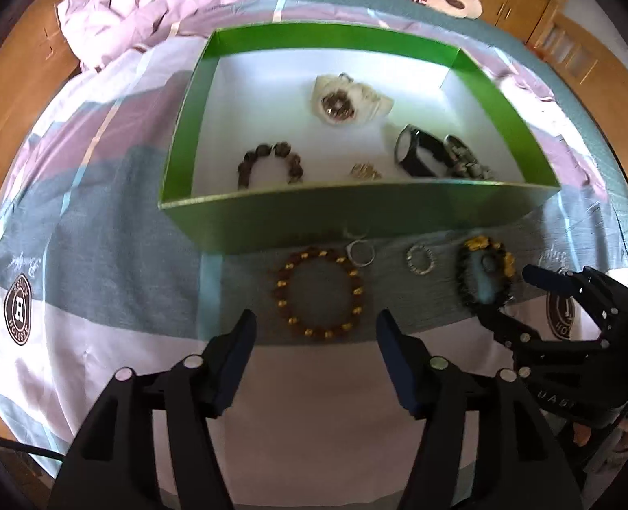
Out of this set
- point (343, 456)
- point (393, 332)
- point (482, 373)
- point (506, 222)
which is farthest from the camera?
point (506, 222)

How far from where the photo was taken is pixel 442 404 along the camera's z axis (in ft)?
0.184

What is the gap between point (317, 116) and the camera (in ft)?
0.669

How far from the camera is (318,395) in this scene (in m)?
0.136

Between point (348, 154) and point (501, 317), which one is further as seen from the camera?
point (348, 154)

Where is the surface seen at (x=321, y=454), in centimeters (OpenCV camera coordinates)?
(0.4, 12.8, 12.2)

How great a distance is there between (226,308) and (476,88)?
317mm

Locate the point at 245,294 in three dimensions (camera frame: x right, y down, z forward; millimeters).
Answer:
(-44, 25, 153)

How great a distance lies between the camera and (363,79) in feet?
0.744

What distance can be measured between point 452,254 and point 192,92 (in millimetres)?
217

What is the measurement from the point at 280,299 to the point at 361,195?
0.269ft

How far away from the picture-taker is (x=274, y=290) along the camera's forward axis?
0.155 meters

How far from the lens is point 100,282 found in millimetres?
135

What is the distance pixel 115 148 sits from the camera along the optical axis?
0.599ft

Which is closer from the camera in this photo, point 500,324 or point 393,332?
point 393,332

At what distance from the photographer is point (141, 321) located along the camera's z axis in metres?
0.138

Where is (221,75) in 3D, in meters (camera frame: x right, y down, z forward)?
(-0.092, -0.179, 0.190)

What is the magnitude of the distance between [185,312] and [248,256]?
0.057 metres

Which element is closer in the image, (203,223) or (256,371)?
(203,223)

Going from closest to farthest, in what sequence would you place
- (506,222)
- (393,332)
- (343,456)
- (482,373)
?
(393,332) < (343,456) < (482,373) < (506,222)

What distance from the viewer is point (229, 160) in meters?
0.182

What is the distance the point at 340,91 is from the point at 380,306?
0.544ft

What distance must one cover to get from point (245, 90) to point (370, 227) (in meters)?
0.196
